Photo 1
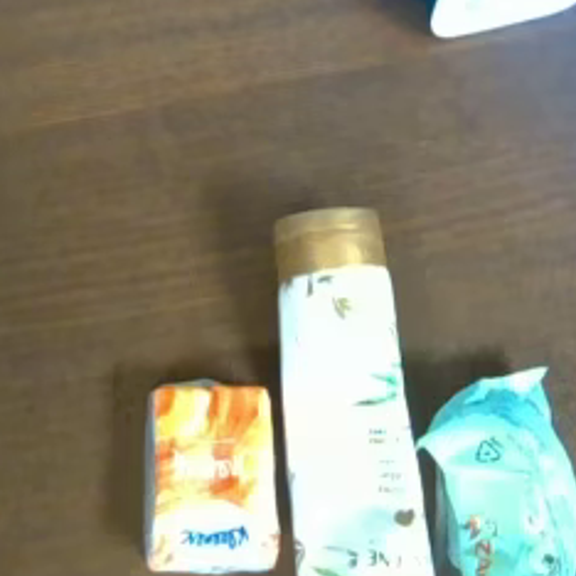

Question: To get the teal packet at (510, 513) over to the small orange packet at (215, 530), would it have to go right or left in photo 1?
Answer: Left

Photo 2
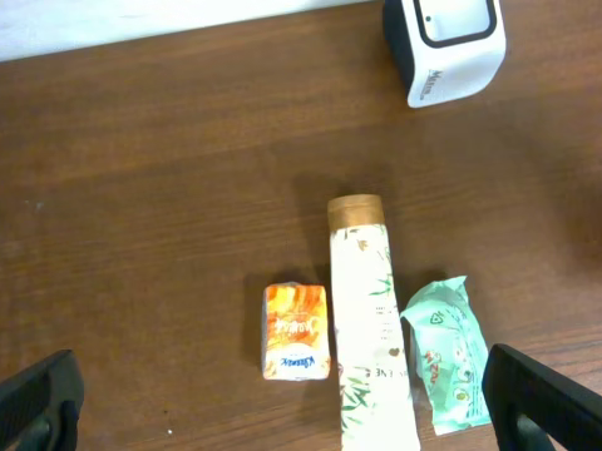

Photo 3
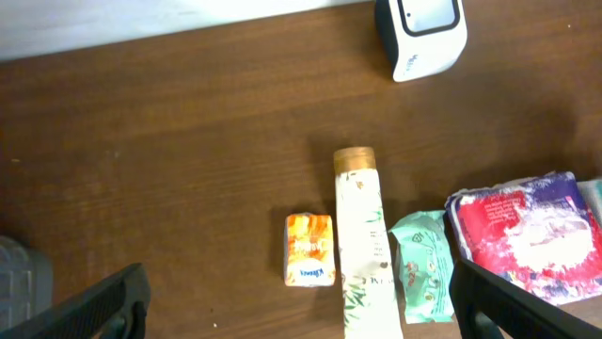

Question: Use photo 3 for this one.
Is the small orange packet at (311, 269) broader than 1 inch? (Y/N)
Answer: Y

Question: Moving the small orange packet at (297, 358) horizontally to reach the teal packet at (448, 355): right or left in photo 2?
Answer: Right

